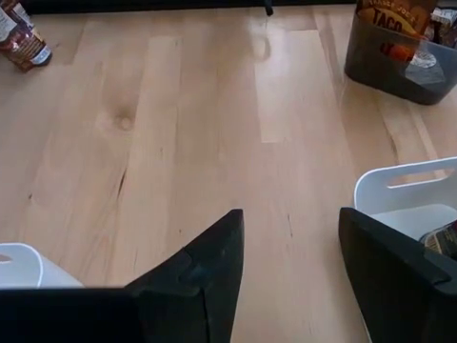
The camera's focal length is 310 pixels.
Ignoring left-right and up-down, how far ahead of the fingers along the tool axis is the packet @ x=1, y=22 (meters)? Round it. Answer: 0.30
In the wrist camera image, what side-to-side and up-down translation aligns the tool tip with the packet @ x=1, y=22 (meters)? Round it. Use signs: + is right and up. Answer: [-0.32, 0.09]
Along the viewing direction, how far away is the white tray @ x=418, y=206 (meters)? Round it. Answer: 0.29
The white tray @ x=418, y=206 left of the gripper? Answer yes or no. Answer: no
